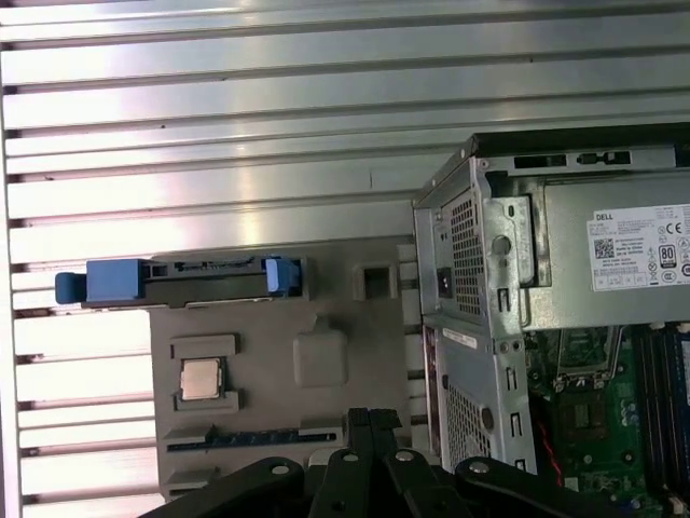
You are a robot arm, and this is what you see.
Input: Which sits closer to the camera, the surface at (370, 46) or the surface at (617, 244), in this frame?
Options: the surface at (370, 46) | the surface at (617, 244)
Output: the surface at (617, 244)
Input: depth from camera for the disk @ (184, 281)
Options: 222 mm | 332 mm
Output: 222 mm
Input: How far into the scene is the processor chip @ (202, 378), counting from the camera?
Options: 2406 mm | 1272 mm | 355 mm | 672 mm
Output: 355 mm
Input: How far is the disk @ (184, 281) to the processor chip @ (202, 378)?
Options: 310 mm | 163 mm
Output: 163 mm
